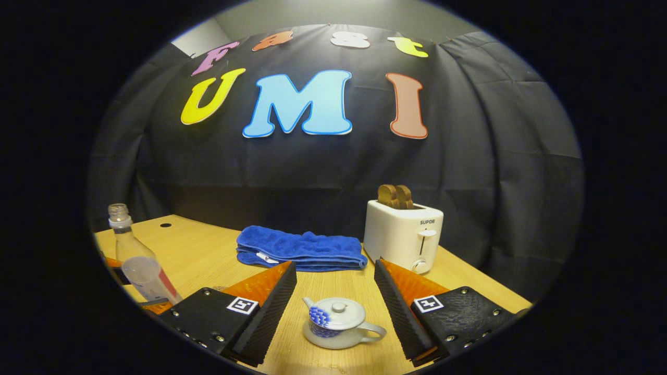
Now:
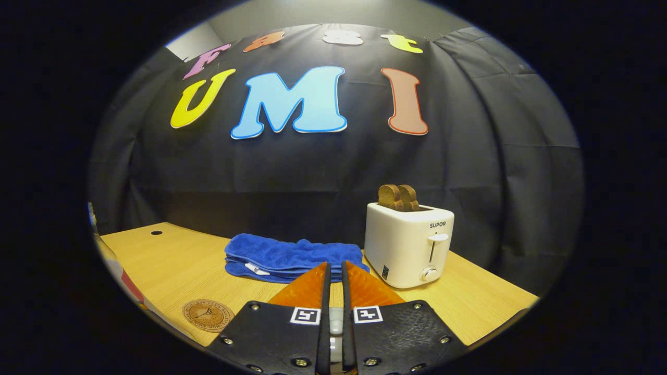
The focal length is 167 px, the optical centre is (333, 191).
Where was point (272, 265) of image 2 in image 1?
[281, 254]
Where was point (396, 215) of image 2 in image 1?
[392, 212]
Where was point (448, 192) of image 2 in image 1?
[443, 194]
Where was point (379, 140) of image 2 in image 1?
[381, 142]
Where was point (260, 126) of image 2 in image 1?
[271, 126]
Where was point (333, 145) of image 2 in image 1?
[338, 146]
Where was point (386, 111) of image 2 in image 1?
[389, 115]
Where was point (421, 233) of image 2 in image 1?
[413, 229]
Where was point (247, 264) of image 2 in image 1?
[258, 254]
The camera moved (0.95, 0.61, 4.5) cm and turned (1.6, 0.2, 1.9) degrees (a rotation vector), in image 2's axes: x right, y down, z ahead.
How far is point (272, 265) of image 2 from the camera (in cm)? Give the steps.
In image 1: (281, 254)
Lens distortion: too large to triangulate
Depth by eye ≈ 30.3 cm
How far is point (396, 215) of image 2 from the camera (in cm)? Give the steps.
In image 1: (392, 212)
Lens distortion: small
With the camera's turn undone = (392, 212) rotated by (-1.6, -0.2, -1.9) degrees = (392, 215)
Shift in x = 392 - 396 = -4 px, too small to triangulate
Depth by eye ≈ 26.7 cm
